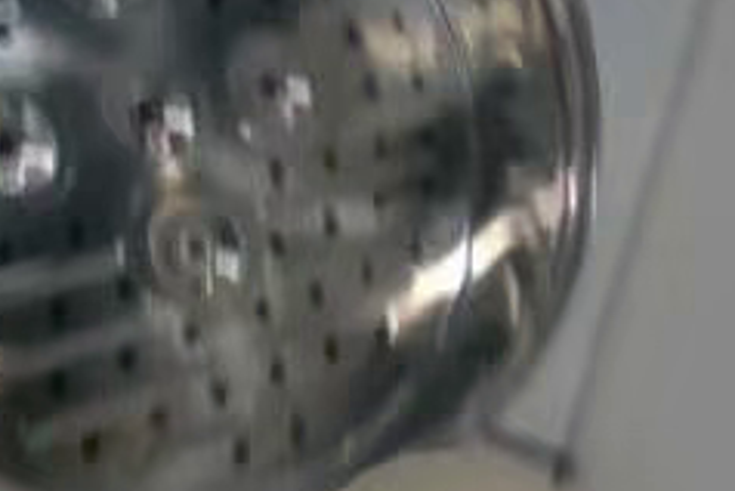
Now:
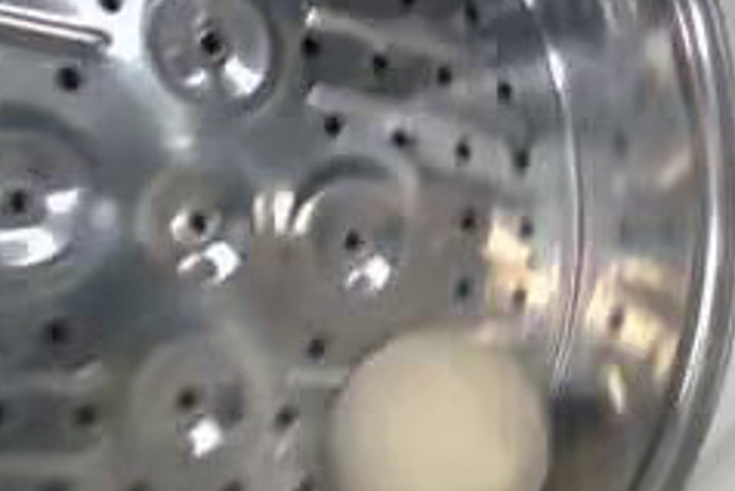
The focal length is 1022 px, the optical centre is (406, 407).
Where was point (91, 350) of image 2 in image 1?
[105, 235]
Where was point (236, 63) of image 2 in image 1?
out of view
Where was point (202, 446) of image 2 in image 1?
[222, 279]
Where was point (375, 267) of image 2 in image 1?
[299, 93]
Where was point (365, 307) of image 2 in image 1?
[302, 127]
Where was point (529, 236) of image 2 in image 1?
[404, 30]
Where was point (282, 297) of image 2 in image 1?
[234, 142]
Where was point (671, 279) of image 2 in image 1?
[525, 3]
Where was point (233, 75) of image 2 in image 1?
out of view
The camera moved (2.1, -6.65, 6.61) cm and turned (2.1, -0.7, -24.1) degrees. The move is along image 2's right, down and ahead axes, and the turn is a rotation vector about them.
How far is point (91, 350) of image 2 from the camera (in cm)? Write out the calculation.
In image 1: (105, 235)
Lens distortion: small
With the camera's turn undone = (105, 235) rotated by (-2.1, 0.7, 24.1) degrees = (208, 169)
Shift in y = 169 - 350 = -181 px
Pixels from centre = 169 - 407 = -238 px
Depth = (focal length * move down - pixels from centre * move ahead) / shift = (1022 * (-6.65) - (-238) * 6.61) / (-181) = (-6796.3 - (-1573.18)) / (-181) = -5223.12 / (-181) = 28.9 cm
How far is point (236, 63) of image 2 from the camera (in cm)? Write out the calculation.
In image 1: out of view, so can't triangulate
Estimated depth: about 30.3 cm
